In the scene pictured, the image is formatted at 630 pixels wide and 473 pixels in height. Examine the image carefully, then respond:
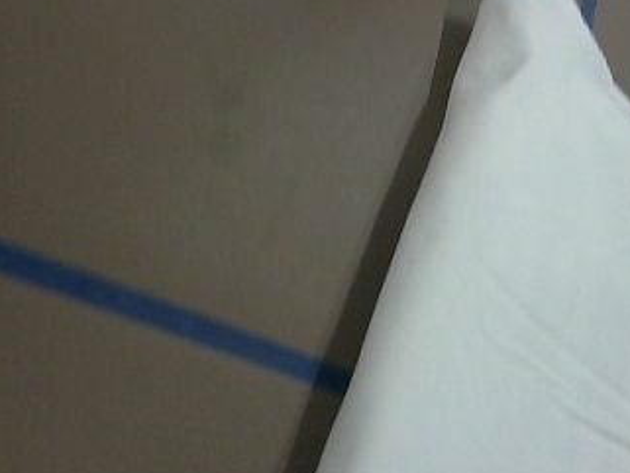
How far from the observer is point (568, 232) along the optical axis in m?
0.415

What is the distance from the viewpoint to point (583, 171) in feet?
1.412

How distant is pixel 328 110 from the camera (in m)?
0.353

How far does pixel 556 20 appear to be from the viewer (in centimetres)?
44.1

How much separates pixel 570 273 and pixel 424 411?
0.108 metres

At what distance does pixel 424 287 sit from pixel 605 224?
120 mm

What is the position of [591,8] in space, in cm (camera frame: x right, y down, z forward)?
(14.3, -11.8, 46.2)

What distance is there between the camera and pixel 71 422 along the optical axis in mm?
275

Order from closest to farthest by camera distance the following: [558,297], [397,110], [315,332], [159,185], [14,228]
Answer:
[14,228] < [159,185] < [315,332] < [397,110] < [558,297]

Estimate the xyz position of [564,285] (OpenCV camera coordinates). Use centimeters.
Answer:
(11.1, 2.2, 40.6)

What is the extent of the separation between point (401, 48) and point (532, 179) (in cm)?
8.7

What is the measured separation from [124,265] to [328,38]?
0.422ft

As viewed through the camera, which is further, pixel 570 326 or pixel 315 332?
pixel 570 326

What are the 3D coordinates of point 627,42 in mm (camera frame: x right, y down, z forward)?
(165, -103, 473)

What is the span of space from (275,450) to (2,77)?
149mm

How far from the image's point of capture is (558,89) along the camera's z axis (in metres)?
0.433

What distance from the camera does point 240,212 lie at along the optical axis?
0.322 meters

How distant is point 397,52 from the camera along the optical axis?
1.244 ft

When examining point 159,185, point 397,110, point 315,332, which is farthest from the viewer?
point 397,110

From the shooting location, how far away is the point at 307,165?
1.122 ft

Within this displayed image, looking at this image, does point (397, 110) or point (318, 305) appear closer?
point (318, 305)

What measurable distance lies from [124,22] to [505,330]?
0.641 ft

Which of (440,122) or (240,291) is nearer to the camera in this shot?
(240,291)
